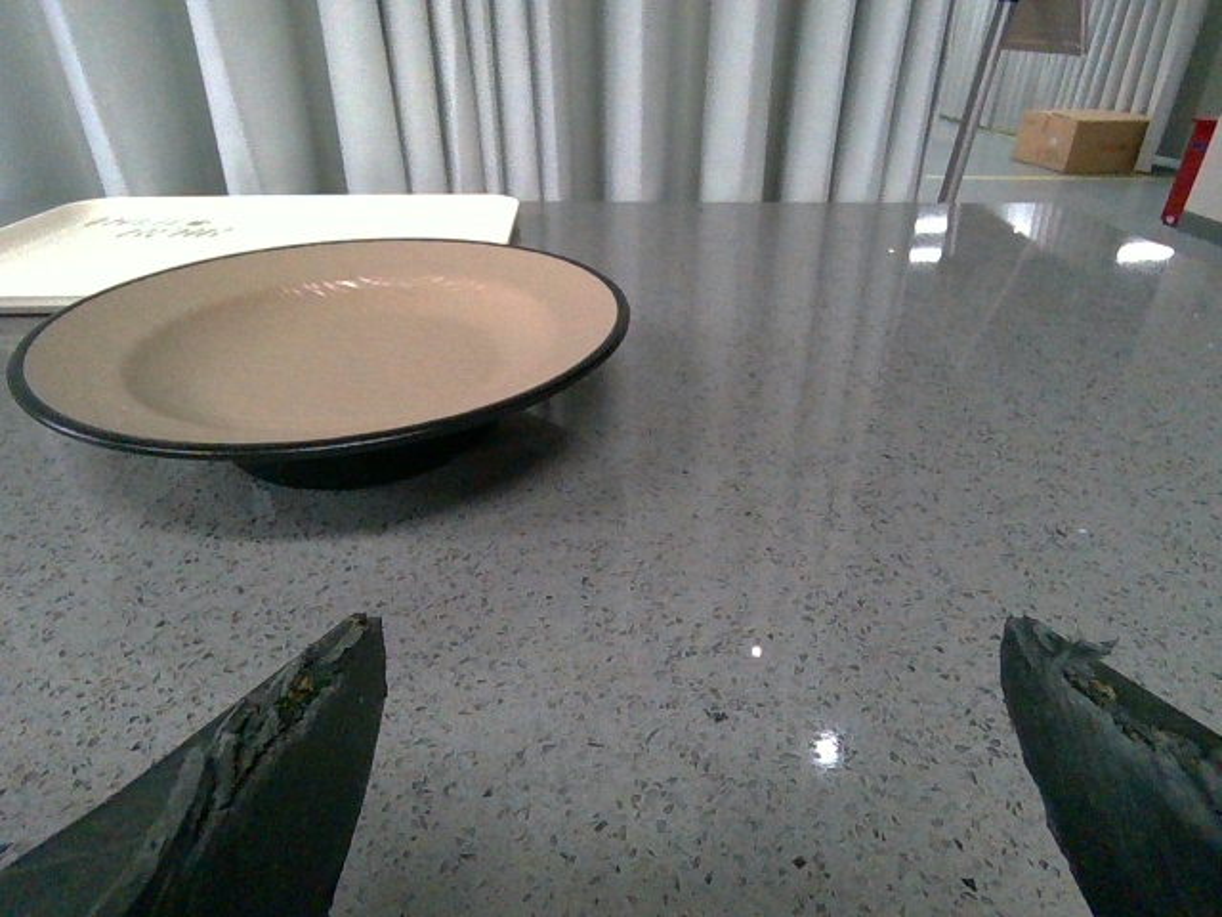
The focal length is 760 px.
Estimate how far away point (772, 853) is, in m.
0.156
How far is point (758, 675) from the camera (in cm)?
19.9
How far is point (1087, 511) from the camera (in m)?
0.268
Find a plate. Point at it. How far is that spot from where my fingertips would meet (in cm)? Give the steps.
Where the fingertips would meet: pixel (671, 638), depth ≈ 10.0 cm
Plate: pixel (270, 358), depth ≈ 33.6 cm
Ahead = object depth − fingertip depth = 33.6 − 10.0 = 23.6 cm
Right of the fingertips ≈ -16.0 cm
Down from the fingertips ≈ -7.1 cm
Total distance = √(ahead² + right² + down²) = √(23.6² + (-16.0)² + (-7.1)²) = 29.4 cm
